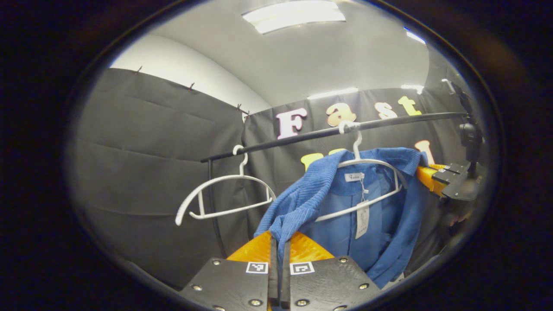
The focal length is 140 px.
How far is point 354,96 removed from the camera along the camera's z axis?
96.2 centimetres

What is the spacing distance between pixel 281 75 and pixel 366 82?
5.600 ft

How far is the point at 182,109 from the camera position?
0.857 m

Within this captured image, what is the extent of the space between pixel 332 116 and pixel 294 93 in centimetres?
209.0

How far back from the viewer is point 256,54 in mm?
1617

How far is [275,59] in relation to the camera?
1753mm

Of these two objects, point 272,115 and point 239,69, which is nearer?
point 272,115

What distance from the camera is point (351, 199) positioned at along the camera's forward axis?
0.695 ft

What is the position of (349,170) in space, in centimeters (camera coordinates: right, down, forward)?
(13.6, 2.9, 23.1)

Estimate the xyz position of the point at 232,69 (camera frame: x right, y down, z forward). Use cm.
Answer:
(-75.9, -173.3, 186.2)

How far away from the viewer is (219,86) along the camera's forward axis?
62.78 inches

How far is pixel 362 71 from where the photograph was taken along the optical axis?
1.658 metres

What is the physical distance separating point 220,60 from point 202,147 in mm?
1898

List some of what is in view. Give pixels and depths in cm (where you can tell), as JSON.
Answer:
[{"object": "black clothes rail", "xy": [328, 131], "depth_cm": 28.0}, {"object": "paper tag", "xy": [362, 220], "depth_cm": 19.4}, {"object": "empty white hanger", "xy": [224, 194]}, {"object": "blue corduroy jacket", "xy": [344, 204], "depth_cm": 20.2}]

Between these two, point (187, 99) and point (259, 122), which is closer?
point (187, 99)

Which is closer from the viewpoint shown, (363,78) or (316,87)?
(363,78)

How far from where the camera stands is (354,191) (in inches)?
8.64

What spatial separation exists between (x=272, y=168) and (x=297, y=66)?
6.879 feet
